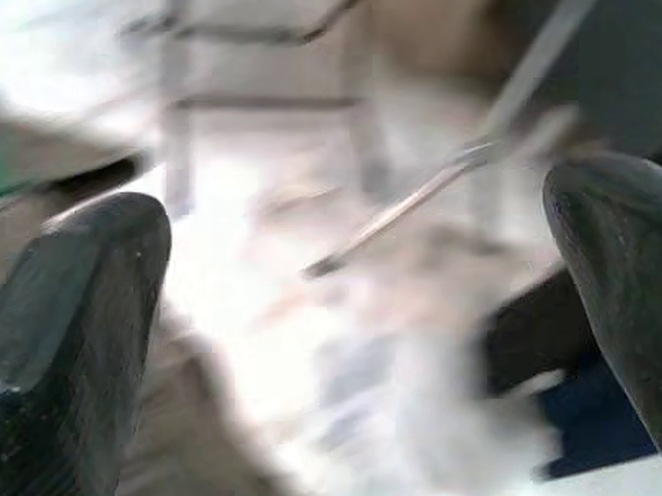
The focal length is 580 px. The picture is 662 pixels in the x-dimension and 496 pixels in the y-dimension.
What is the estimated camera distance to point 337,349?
99.6cm

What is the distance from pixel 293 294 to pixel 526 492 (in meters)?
0.499

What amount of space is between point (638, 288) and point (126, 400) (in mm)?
70

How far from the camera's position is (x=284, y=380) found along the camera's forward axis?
0.932 m

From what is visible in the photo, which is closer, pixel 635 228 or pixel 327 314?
pixel 635 228

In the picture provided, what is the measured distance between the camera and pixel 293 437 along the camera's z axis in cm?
88.8

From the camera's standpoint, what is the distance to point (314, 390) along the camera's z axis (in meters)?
0.940

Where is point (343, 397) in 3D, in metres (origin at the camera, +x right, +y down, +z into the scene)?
(0.020, 0.244, 0.950)

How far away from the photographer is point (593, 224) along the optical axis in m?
0.088

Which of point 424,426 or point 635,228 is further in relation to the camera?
point 424,426

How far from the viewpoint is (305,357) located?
96.8 centimetres

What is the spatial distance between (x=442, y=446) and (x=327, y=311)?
0.291 meters

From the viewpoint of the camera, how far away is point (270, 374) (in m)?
0.930

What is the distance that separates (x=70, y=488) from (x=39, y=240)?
0.030 m

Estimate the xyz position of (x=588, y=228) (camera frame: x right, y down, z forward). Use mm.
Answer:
(39, -3, 90)

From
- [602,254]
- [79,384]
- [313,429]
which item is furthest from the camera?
[313,429]

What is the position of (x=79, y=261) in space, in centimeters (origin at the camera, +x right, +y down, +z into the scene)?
(-2.9, 0.2, 6.5)

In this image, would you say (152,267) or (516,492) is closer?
(152,267)

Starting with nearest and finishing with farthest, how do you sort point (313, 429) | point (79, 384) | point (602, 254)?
point (79, 384) → point (602, 254) → point (313, 429)

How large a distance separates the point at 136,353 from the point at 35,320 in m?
0.023

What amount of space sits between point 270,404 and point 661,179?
874 mm

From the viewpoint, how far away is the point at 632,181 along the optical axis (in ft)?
0.269

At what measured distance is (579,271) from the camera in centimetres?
9.4
